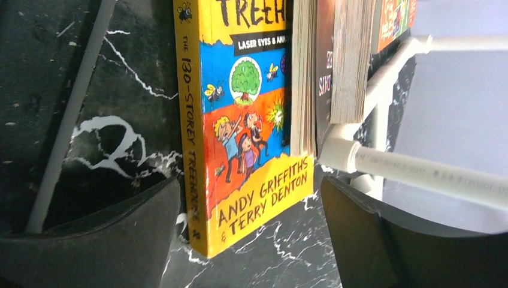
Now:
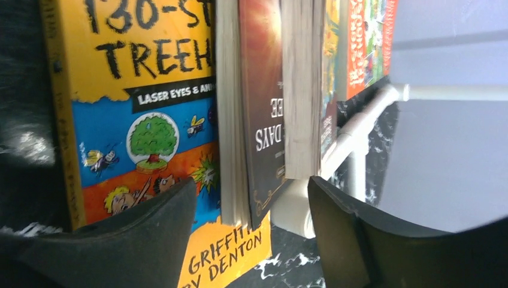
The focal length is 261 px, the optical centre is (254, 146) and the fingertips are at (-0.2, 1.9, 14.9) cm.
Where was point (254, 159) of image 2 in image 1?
[318, 102]
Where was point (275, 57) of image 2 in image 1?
[330, 13]
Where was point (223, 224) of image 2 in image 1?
[291, 155]
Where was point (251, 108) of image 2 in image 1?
[318, 58]
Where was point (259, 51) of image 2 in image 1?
[323, 7]
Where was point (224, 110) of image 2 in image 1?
[297, 59]
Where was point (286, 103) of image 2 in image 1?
[335, 56]
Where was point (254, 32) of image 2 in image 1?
out of view
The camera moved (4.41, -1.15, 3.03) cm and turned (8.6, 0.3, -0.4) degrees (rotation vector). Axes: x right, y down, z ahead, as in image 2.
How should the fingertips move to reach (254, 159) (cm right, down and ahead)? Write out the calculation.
Same point in image 1: (318, 102)
Lens distortion: small
Without the rotation = (318, 102) rotated by (-8.6, -0.3, 0.4) degrees = (316, 142)
Parallax in x = 316 - 254 = 62 px
Pixels from centre = 316 - 254 = 62 px
Depth = (focal length * move right - pixels from centre * move ahead) / parallax = (261 * 4.41 - 62 * 3.03) / 62 = (1151.01 - 187.86) / 62 = 963.15 / 62 = 15.5 cm
Right of the camera = (x - centre x) * depth / focal length = (254 - 254) * 15.5 / 261 = 0.0 cm
Down from the camera = (y - centre y) * depth / focal length = (159 - 146) * 15.5 / 261 = 0.8 cm
From the fingertips = (right, down, depth) - fingertips = (0.0, 0.8, 15.5) - (-0.2, 1.9, 14.9) = (0.2, -1.1, 0.6) cm
Between the fingers? maybe
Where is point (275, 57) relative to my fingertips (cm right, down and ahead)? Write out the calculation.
Same point in image 1: (330, 13)
Lens distortion: small
Without the rotation = (330, 13) rotated by (-8.6, -0.3, 0.4) degrees = (325, 60)
Parallax in x = 325 - 275 = 50 px
Pixels from centre = 325 - 254 = 71 px
Depth = (focal length * move right - pixels from centre * move ahead) / parallax = (261 * 4.41 - 71 * 3.03) / 50 = (1151.01 - 215.13) / 50 = 935.88 / 50 = 18.7 cm
Right of the camera = (x - centre x) * depth / focal length = (275 - 254) * 18.7 / 261 = 1.5 cm
Down from the camera = (y - centre y) * depth / focal length = (57 - 146) * 18.7 / 261 = -6.4 cm
From the fingertips = (right, down, depth) - fingertips = (1.5, -6.4, 18.7) - (-0.2, 1.9, 14.9) = (1.7, -8.3, 3.8) cm
Between the fingers? no
